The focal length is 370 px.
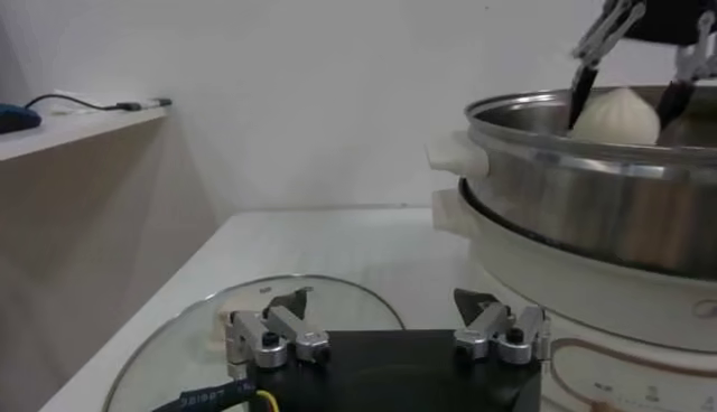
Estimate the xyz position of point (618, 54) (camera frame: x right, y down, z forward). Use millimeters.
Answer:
(394, -238, 558)

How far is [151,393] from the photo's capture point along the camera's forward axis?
336mm

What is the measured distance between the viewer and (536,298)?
0.281 meters

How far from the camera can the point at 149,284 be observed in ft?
2.702

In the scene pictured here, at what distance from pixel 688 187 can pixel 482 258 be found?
16.2cm

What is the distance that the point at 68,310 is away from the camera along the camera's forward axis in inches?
34.41

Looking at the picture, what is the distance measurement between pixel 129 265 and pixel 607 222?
0.894 meters

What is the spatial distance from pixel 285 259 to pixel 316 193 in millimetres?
192

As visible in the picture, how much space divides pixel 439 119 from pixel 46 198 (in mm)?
812

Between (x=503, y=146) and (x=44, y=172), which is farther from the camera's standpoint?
(x=44, y=172)

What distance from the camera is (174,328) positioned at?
41.7 centimetres

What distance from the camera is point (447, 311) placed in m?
0.419

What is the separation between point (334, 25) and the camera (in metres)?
0.587

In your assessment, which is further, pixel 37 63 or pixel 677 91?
pixel 37 63

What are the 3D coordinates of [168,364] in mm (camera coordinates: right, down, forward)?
(-194, 156, 367)

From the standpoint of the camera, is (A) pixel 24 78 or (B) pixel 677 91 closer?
(B) pixel 677 91

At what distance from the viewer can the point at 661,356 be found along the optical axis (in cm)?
23.6

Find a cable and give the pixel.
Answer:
[213,394]
